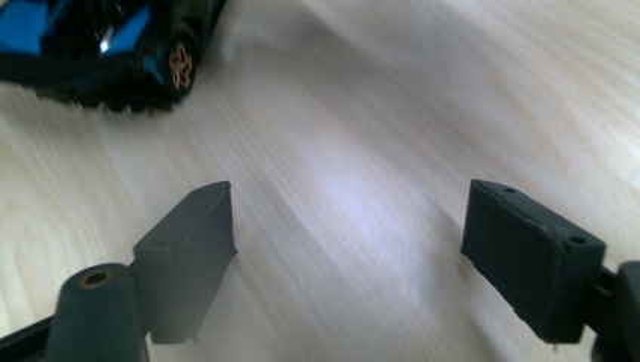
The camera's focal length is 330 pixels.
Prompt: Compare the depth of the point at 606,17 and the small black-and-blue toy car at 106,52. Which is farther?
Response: the point at 606,17

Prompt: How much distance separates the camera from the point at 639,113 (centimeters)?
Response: 12.8 cm

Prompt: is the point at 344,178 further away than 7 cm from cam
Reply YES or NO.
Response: YES

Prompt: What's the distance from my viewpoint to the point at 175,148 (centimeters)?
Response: 12.5 cm

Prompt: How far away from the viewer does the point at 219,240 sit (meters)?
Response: 0.082 m

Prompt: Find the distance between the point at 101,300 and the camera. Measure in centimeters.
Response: 5.3 cm

